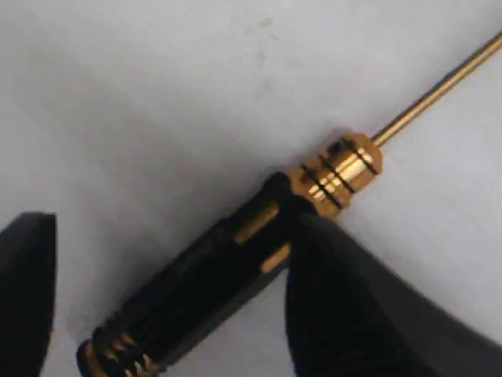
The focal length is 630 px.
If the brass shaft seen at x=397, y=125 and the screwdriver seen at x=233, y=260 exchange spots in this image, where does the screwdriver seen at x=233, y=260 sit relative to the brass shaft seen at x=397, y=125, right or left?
Right.
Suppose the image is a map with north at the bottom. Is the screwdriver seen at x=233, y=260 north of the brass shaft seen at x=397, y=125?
Yes.
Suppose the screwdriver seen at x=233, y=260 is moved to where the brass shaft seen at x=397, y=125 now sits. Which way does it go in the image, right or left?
Right.
